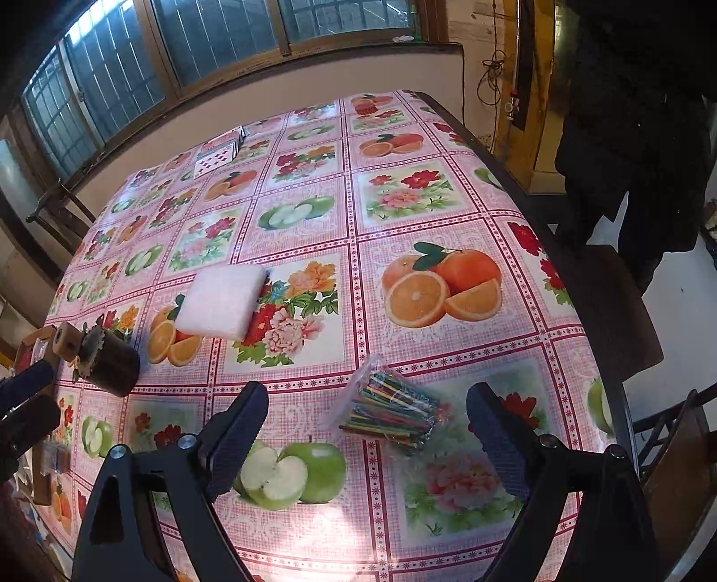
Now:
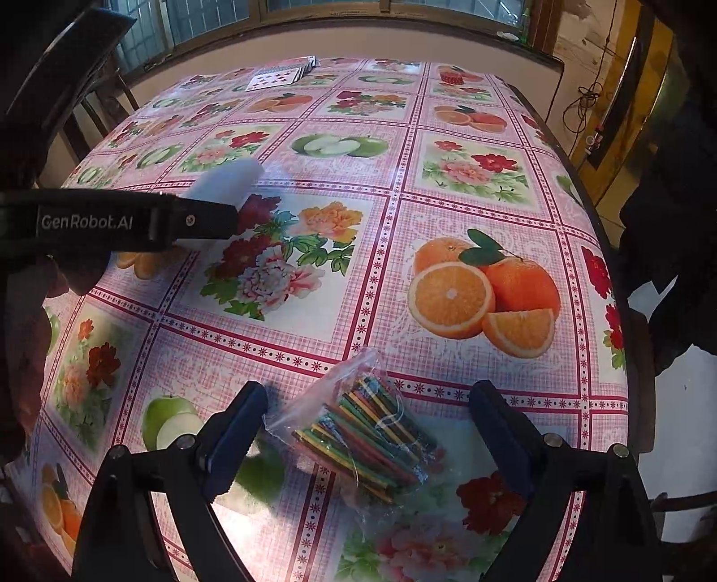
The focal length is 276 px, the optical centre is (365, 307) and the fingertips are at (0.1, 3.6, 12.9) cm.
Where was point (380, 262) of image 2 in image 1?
[358, 295]
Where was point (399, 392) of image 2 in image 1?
[400, 375]
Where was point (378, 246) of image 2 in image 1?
[353, 284]
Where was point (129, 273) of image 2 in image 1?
[166, 365]
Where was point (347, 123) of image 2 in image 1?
[295, 189]
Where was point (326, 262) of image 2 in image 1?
[321, 309]
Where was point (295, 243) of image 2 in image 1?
[294, 303]
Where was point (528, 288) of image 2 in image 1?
[472, 271]
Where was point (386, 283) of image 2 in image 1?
[367, 308]
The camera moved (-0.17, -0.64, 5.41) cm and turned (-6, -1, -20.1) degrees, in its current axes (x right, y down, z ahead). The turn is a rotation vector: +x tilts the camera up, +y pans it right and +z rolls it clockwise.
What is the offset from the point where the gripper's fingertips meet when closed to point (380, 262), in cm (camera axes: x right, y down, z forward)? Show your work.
Same point in image 1: (358, 295)
Lens distortion: small
With the camera's turn undone = (358, 295) rotated by (6, 1, 20.1) degrees = (372, 266)
Shift in x = 372 - 380 = -8 px, too small to triangulate
Depth by eye ≈ 15.2 cm
Right of the camera = (x - centre x) × depth / focal length = (380 - 365) × 15.2 / 276 = 0.8 cm
Down from the camera = (y - centre y) × depth / focal length = (262 - 307) × 15.2 / 276 = -2.5 cm
Offset = (right, down, depth) - fingertips = (0.8, -2.5, 15.2) - (0.1, 3.6, 12.9) = (0.7, -6.1, 2.3) cm
Between the fingers? no
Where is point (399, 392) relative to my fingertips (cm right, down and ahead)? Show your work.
Same point in image 1: (400, 375)
Lens distortion: small
With the camera's turn undone = (400, 375) rotated by (6, 1, 20.1) degrees = (384, 354)
Shift in y = 354 - 392 = -38 px
Pixels from centre = 354 - 307 = 47 px
Depth = (focal length × move down - pixels from centre × move ahead) / shift = (276 × (-0.64) - 47 × 5.41) / (-38) = (-176.64 - 254.27) / (-38) = -430.91 / (-38) = 11.3 cm
Right of the camera = (x - centre x) × depth / focal length = (399 - 365) × 11.3 / 276 = 1.4 cm
Down from the camera = (y - centre y) × depth / focal length = (392 - 307) × 11.3 / 276 = 3.5 cm
Offset = (right, down, depth) - fingertips = (1.4, 3.5, 11.3) - (0.1, 3.6, 12.9) = (1.3, -0.1, -1.6) cm
Between the fingers? yes
